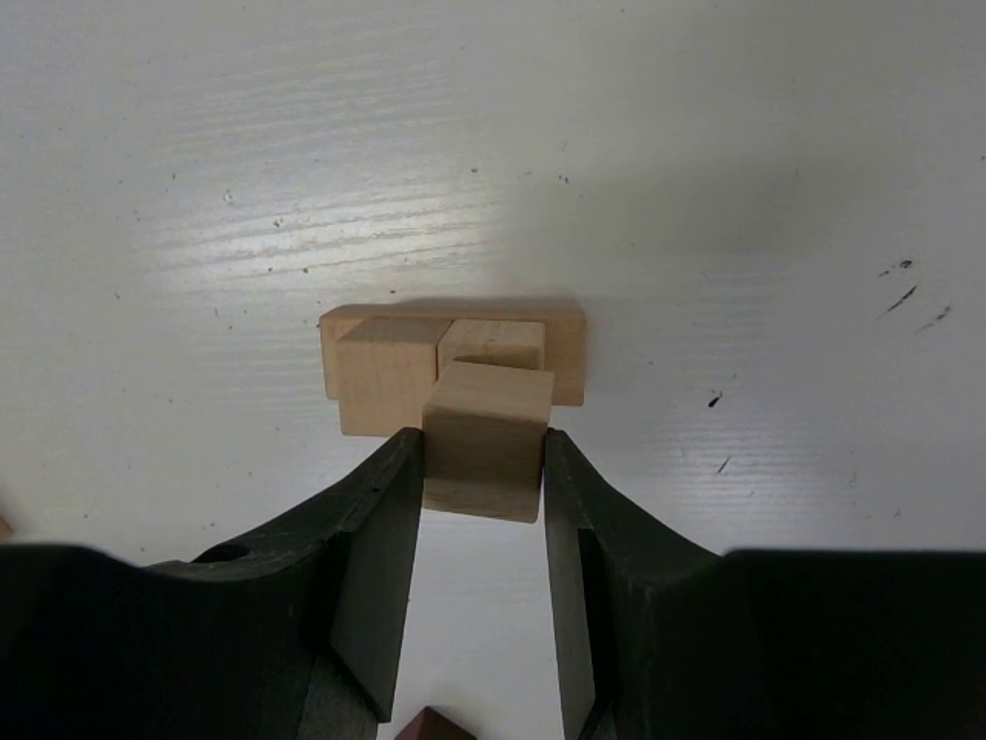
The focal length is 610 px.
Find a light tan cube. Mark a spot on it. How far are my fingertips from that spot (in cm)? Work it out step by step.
Where the fingertips would meet: pixel (482, 443), depth ≈ 14.9 cm
Light tan cube: pixel (490, 343), depth ≈ 16.9 cm
Forward = object depth − fingertip depth = 16.9 − 14.9 = 2.0 cm
Right of the fingertips ≈ 0.1 cm
Down from the fingertips ≈ -2.5 cm
Straight-line distance = √(forward² + right² + down²) = √(2.0² + 0.1² + (-2.5)²) = 3.2 cm
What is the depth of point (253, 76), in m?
0.19
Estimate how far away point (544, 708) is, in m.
0.26
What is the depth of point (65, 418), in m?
0.24
